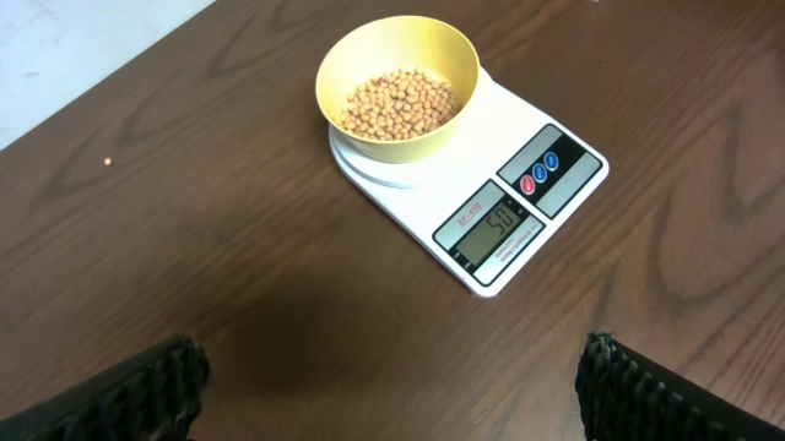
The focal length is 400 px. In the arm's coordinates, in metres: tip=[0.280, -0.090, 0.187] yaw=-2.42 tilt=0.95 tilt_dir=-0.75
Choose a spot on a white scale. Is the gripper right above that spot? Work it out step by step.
White scale: pixel (483, 197)
Where the gripper would land: (432, 405)
Error right in the picture ≈ 0.045 m
Error up in the picture ≈ 0.142 m
Picture right, in the arm's axes = (cos(yaw), sin(yaw)) = (cos(-2.42), sin(-2.42)) = (-0.751, -0.661)
Picture up, in the arm's axes = (-sin(yaw), cos(yaw)) = (0.661, -0.751)
Move = error right * picture right + error up * picture up = 0.045 * (-0.751, -0.661) + 0.142 * (0.661, -0.751) = (0.060, -0.136) m
Goal = tip + move = (0.280, -0.090) + (0.060, -0.136) = (0.340, -0.226) m
Length of the move = sqrt(0.060^2 + (-0.136)^2) = 0.149 m
Lined up (within 0.02 m)? 0.149 >= 0.02, so no
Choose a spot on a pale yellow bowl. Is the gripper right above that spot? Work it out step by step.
Pale yellow bowl: pixel (399, 42)
Where the gripper would land: (432, 405)
Error right in the picture ≈ -0.013 m
Error up in the picture ≈ 0.263 m
Picture right, in the arm's axes = (cos(yaw), sin(yaw)) = (cos(-2.42), sin(-2.42)) = (-0.751, -0.661)
Picture up, in the arm's axes = (-sin(yaw), cos(yaw)) = (0.661, -0.751)
Move = error right * picture right + error up * picture up = -0.013 * (-0.751, -0.661) + 0.263 * (0.661, -0.751) = (0.184, -0.189) m
Goal = tip + move = (0.280, -0.090) + (0.184, -0.189) = (0.464, -0.279) m
Length of the move = sqrt(0.184^2 + (-0.189)^2) = 0.264 m
Lined up (within 0.02 m)? 0.264 >= 0.02, so no
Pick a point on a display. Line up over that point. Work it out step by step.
Display: pixel (499, 222)
Where the gripper would land: (432, 405)
Error right in the picture ≈ 0.055 m
Error up in the picture ≈ 0.123 m
Picture right, in the arm's axes = (cos(yaw), sin(yaw)) = (cos(-2.42), sin(-2.42)) = (-0.751, -0.661)
Picture up, in the arm's axes = (-sin(yaw), cos(yaw)) = (0.661, -0.751)
Move = error right * picture right + error up * picture up = 0.055 * (-0.751, -0.661) + 0.123 * (0.661, -0.751) = (0.040, -0.129) m
Goal = tip + move = (0.280, -0.090) + (0.040, -0.129) = (0.320, -0.219) m
Length of the move = sqrt(0.040^2 + (-0.129)^2) = 0.135 m
Lined up before the move (within 0.02 m)? 0.135 >= 0.02, so no
